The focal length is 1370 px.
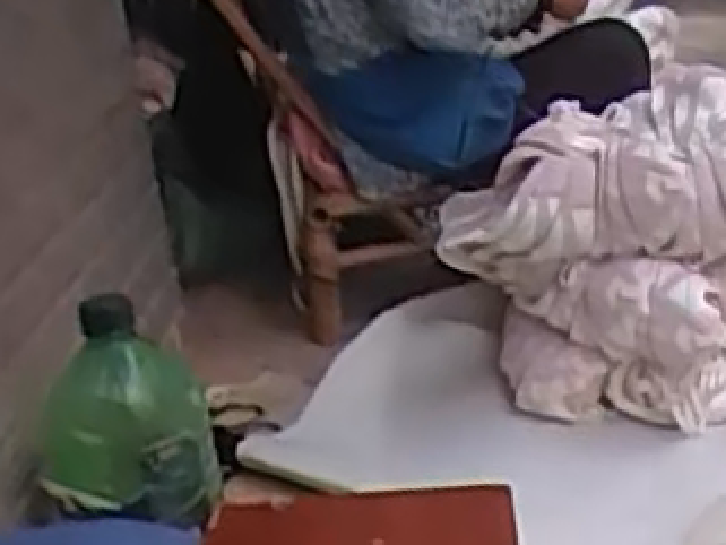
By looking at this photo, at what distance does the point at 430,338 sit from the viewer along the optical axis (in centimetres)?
188.2

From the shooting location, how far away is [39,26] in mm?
1515

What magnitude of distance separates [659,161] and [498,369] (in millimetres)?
395

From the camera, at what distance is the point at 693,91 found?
1.74 metres

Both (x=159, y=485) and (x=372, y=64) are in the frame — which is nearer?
(x=159, y=485)

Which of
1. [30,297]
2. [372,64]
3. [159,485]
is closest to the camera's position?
[159,485]

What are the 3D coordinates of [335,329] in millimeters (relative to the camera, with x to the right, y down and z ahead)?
(-36, 84, 2093)

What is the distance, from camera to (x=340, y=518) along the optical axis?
111.3 cm

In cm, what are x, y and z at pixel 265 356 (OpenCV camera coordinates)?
(-13.4, 12.2, 206.8)

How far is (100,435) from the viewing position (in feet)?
4.46

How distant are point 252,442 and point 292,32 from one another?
57.0 centimetres

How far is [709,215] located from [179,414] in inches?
25.05

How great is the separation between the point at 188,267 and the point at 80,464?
2.947ft

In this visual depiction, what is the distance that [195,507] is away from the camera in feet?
4.54

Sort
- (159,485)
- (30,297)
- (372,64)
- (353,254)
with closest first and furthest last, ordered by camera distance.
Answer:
(159,485), (30,297), (372,64), (353,254)

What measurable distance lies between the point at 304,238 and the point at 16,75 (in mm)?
710

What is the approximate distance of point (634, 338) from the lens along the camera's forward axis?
1.65 m

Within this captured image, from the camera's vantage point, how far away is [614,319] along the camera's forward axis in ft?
5.41

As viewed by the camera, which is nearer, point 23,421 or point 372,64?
point 23,421

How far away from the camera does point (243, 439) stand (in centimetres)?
177.5

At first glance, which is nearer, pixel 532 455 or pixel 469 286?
pixel 532 455

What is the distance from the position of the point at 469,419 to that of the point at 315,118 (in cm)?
50.1

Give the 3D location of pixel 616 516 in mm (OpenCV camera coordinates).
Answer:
(273, 267, 1470)
